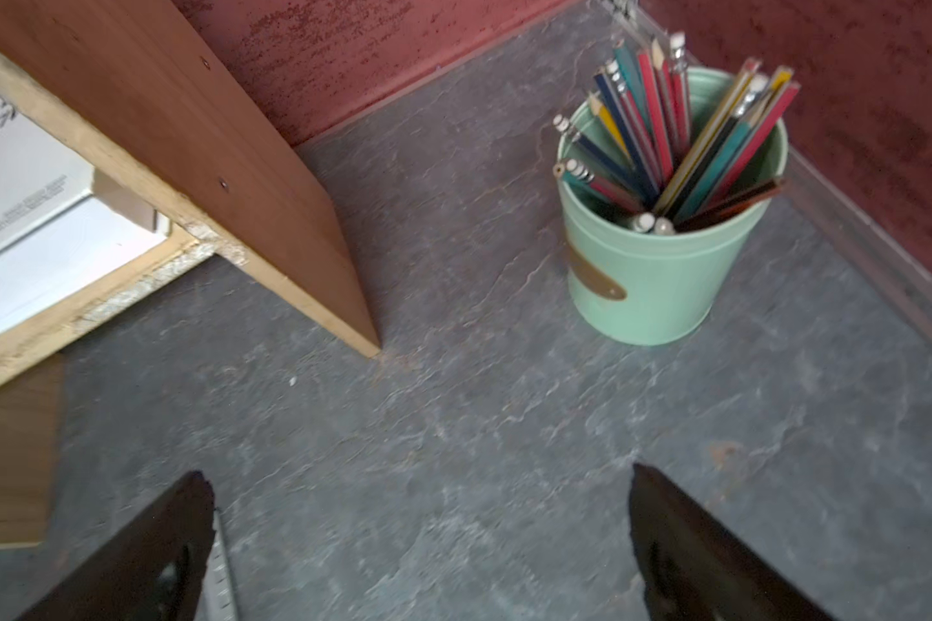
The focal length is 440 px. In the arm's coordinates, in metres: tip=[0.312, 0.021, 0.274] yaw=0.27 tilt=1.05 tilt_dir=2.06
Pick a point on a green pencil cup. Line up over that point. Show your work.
Green pencil cup: at (664, 264)
Going straight down, the gripper lands at: (550, 522)
Error right in the image ≈ 0.087 m
Error up in the image ≈ 0.102 m
Image right, in the arm's axes = (cos(yaw), sin(yaw)) = (cos(0.27), sin(0.27)) = (0.964, 0.267)
Image up, in the arm's axes = (-sin(yaw), cos(yaw)) = (-0.267, 0.964)
Move = error right × image right + error up × image up = 0.087 × (0.964, 0.267) + 0.102 × (-0.267, 0.964) = (0.057, 0.122) m
New position = tip + move = (0.312, 0.021) + (0.057, 0.122) = (0.369, 0.143) m
Length of the move = √(0.057² + 0.122²) = 0.135 m
Lined up before moving (within 0.02 m)? 0.135 ≥ 0.02, so no
